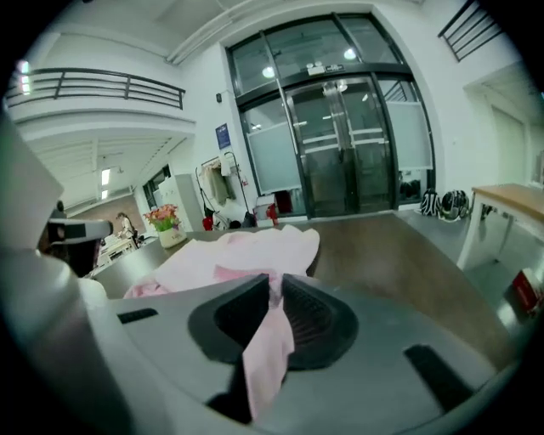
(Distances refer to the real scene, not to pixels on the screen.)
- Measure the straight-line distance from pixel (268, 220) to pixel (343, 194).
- Straight line: 1.38 m.
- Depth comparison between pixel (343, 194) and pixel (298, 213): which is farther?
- Pixel (298, 213) is further away.
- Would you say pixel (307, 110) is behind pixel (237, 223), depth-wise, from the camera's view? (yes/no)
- No
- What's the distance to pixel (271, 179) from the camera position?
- About 2.46 m.
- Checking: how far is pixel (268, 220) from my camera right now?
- 2.05 m from the camera.
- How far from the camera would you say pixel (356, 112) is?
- I'd say 1.54 m.
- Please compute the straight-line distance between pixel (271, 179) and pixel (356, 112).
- Around 1.93 m, point to point.
